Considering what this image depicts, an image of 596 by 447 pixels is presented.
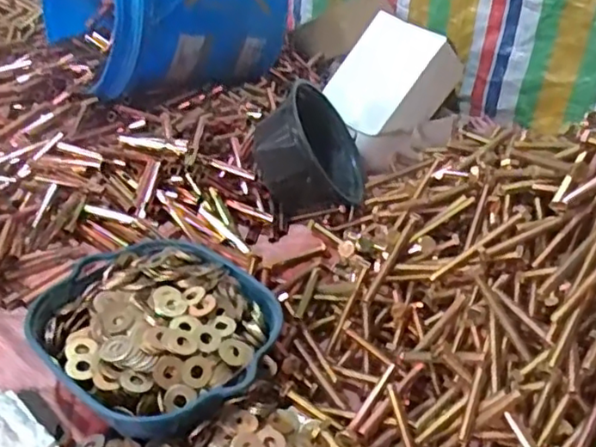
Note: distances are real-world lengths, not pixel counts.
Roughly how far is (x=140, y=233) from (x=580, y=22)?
0.69 m

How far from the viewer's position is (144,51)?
32.71 inches

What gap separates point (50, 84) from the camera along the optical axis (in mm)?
900

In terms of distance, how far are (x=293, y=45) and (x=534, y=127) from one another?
42.6 centimetres

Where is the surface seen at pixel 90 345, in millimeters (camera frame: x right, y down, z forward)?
(-167, 98, 530)

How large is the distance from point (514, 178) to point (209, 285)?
0.30 metres

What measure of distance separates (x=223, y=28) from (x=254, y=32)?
57 mm

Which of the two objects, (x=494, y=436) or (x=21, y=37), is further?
(x=21, y=37)

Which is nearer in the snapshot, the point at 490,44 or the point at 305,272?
the point at 305,272

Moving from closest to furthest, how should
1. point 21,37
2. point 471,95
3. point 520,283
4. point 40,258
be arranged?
point 520,283 < point 40,258 < point 21,37 < point 471,95

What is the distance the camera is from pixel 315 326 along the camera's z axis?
0.65 metres

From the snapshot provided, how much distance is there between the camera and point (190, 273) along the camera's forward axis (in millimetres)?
607

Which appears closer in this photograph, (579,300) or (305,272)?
(579,300)

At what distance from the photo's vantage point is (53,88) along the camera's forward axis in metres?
0.90

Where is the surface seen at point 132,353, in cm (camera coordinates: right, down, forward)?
(-13.0, 10.2, 51.4)

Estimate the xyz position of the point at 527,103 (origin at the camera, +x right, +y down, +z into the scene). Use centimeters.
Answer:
(38.0, -19.9, 105.2)

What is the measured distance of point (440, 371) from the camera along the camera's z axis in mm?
592

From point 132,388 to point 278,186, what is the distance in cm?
34.3

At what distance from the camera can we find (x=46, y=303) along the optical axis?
0.57 meters

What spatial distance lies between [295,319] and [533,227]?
0.772 ft

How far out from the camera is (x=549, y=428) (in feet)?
1.53

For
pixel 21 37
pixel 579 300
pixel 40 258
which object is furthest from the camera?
pixel 21 37

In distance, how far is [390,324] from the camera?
0.64 meters
